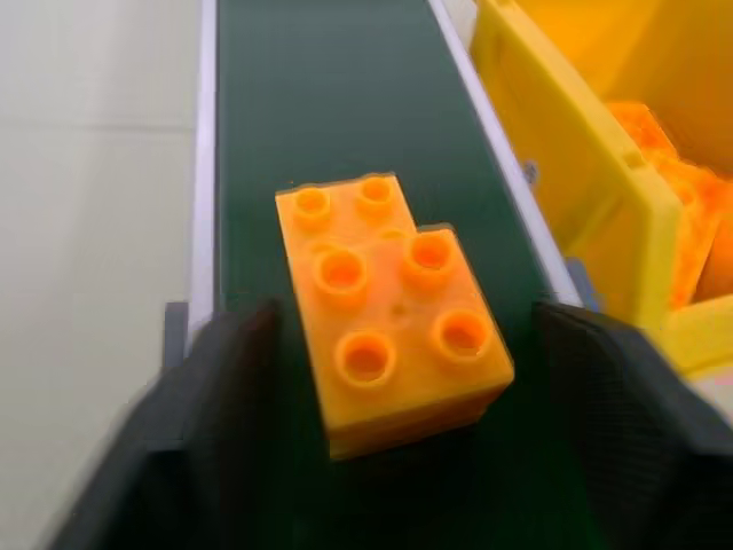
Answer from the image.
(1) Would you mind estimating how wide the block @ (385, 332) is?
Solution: Around 3.6 cm
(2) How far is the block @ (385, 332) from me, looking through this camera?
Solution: Around 8.5 cm
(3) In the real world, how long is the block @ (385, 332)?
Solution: Around 6.0 cm
